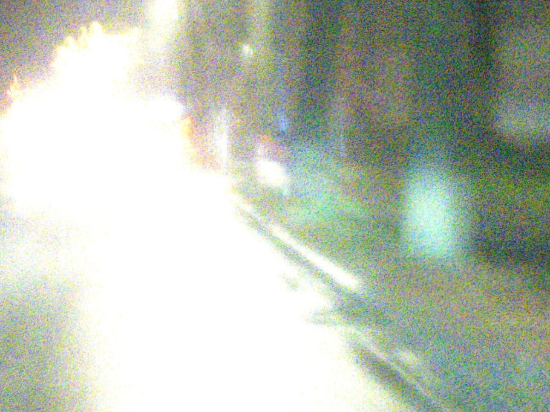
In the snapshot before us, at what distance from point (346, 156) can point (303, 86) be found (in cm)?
573

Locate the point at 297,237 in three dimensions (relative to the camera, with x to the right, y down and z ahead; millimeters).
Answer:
(270, 379, 24942)

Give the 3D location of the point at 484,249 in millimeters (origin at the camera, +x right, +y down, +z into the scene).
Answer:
(1819, 372, 18173)

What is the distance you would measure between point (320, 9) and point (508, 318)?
592 inches

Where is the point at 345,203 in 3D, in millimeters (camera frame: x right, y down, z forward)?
(950, -37, 28246)

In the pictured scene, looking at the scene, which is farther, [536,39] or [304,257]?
[536,39]

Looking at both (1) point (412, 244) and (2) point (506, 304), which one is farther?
(1) point (412, 244)

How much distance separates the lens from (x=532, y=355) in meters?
12.2

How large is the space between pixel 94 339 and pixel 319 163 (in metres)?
14.7

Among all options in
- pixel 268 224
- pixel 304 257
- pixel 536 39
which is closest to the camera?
pixel 304 257

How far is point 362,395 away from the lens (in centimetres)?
1121

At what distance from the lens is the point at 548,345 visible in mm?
12152

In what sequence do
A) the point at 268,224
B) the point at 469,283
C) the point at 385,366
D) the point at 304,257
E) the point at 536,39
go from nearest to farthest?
the point at 385,366 → the point at 469,283 → the point at 304,257 → the point at 268,224 → the point at 536,39

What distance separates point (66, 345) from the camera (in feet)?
43.0

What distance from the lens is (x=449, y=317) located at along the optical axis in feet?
46.4

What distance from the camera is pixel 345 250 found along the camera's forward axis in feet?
70.6

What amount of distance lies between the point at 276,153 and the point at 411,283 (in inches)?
702

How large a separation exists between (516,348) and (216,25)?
53546 mm

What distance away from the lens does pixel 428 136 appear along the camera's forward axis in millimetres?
18226

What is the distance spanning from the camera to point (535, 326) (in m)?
13.2

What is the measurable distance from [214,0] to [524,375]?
54.4m

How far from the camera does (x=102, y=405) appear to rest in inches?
414

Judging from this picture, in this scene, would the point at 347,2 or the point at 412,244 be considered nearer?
the point at 412,244
